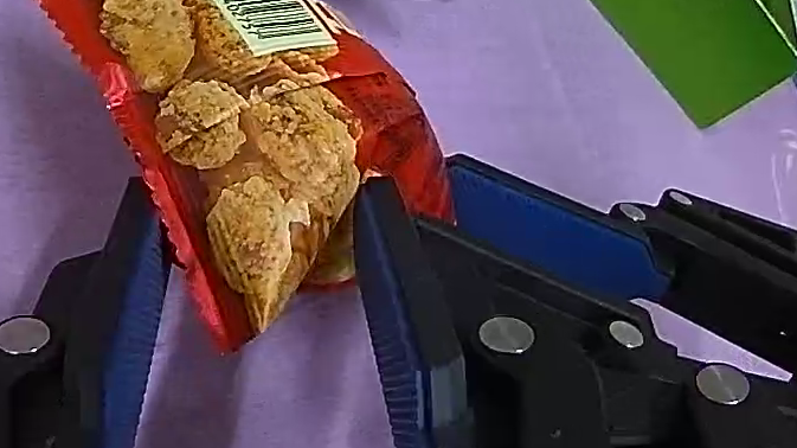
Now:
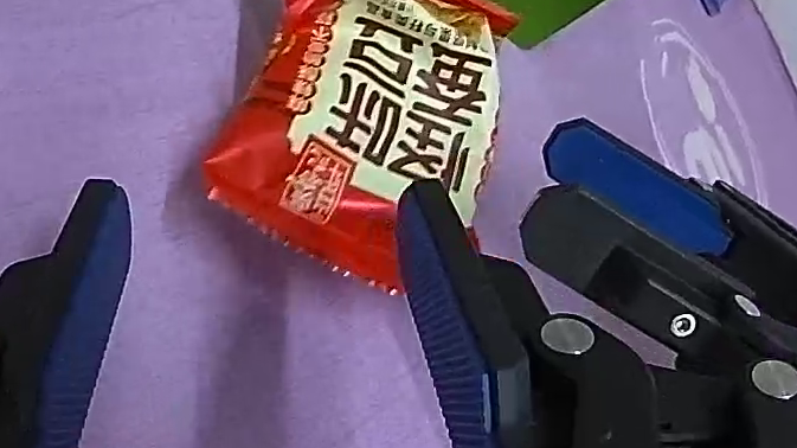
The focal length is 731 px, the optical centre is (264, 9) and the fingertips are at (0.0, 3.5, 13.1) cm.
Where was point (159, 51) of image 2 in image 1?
[489, 82]
